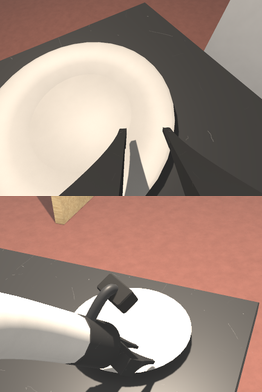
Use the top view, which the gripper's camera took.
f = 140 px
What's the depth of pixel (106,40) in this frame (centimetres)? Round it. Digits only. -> 23
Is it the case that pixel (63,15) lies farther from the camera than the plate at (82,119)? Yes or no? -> Yes.
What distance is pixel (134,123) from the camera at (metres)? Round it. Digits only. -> 0.15
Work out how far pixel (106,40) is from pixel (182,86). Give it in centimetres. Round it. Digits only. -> 14
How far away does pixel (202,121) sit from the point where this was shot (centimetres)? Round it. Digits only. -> 15
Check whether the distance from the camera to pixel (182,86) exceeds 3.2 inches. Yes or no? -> Yes.
